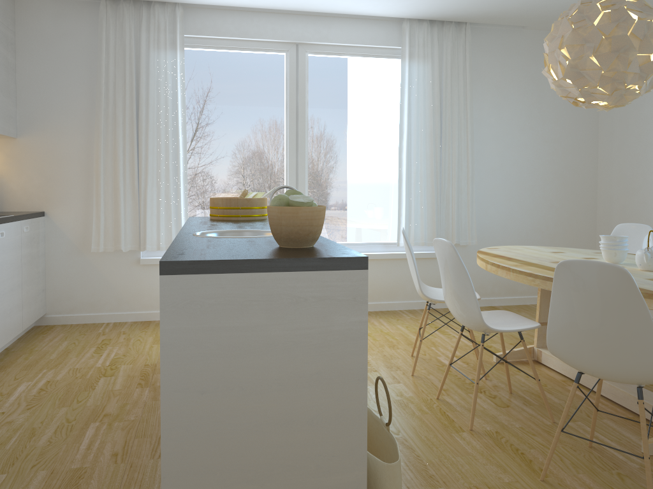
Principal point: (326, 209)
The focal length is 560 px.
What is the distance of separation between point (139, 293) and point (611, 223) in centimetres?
449

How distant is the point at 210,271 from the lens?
5.22ft

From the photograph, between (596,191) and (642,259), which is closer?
(642,259)

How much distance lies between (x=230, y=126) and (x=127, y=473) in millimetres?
3310

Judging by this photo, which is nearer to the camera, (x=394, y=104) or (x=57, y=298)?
(x=57, y=298)

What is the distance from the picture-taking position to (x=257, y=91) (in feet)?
16.7

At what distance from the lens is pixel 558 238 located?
5649mm

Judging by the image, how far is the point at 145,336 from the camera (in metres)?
4.36

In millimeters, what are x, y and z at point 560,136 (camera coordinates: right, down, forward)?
(2331, -721, 5614)

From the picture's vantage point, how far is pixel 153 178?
4.74 metres

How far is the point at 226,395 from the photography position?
63.5 inches

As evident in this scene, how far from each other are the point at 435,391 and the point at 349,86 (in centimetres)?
301

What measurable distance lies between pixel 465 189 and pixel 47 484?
417 cm

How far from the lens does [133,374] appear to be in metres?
3.48

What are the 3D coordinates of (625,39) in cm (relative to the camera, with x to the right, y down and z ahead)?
(148, -84, 279)

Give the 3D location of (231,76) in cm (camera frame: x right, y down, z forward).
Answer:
(-85, -119, 503)

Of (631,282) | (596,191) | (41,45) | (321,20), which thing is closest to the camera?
(631,282)

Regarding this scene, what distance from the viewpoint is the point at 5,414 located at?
285cm

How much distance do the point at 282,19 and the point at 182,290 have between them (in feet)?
12.9

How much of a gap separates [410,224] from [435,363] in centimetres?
178

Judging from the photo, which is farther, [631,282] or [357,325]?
[631,282]

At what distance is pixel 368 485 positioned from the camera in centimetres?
183

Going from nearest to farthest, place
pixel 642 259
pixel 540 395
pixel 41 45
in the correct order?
pixel 642 259, pixel 540 395, pixel 41 45
